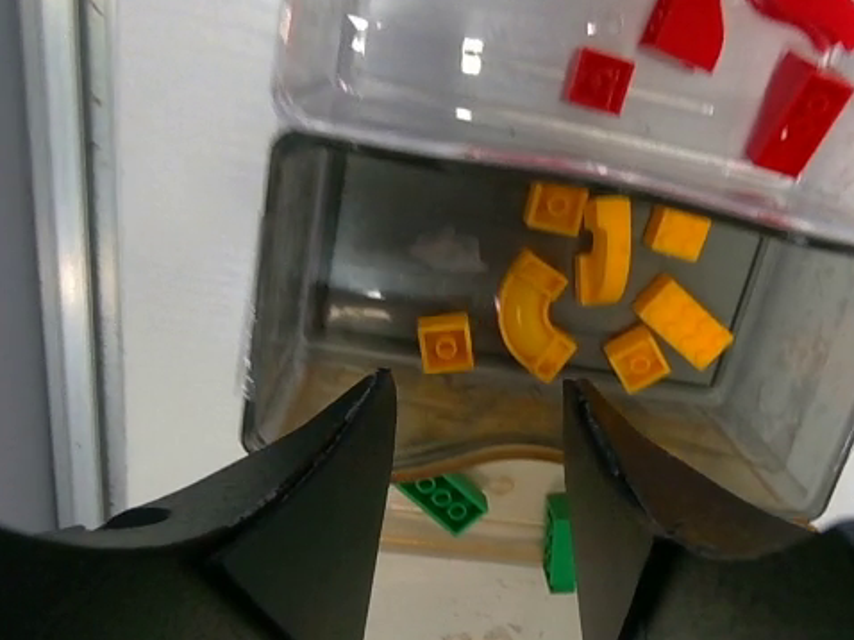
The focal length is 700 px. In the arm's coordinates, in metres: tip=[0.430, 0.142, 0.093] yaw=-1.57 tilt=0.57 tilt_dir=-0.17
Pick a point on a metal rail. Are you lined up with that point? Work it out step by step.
Metal rail: at (66, 195)
Where the gripper would land: (461, 280)
Offset right in the picture ≈ -0.122 m
Offset up in the picture ≈ 0.028 m
Picture right, in the arm's axes = (cos(yaw), sin(yaw)) = (cos(-1.57), sin(-1.57)) = (0.001, -1.000)
Picture up, in the arm's axes = (-sin(yaw), cos(yaw)) = (1.000, 0.001)
Move = offset right × picture right + offset up × picture up = -0.122 × (0.001, -1.000) + 0.028 × (1.000, 0.001) = (0.028, 0.122) m
Target = tip + move = (0.430, 0.142) + (0.028, 0.122) = (0.458, 0.264) m
Distance to move = √(0.028² + 0.122²) = 0.125 m
Lined up (within 0.02 m)? 0.125 ≥ 0.02, so no
